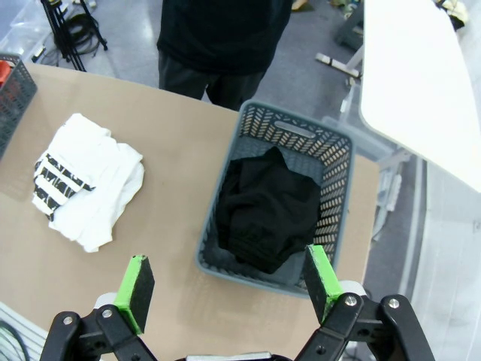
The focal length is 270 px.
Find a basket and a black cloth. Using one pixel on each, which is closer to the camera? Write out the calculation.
Basket: at (316, 150), depth ~ 55.7 cm
Black cloth: at (267, 206), depth ~ 40.5 cm
Compare the depths: 40.5 < 55.7
Closer to the camera: black cloth
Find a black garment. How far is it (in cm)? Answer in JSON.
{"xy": [216, 37], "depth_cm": 60.8}
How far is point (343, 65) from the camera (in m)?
1.761
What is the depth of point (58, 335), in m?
0.071
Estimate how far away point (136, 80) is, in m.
1.539
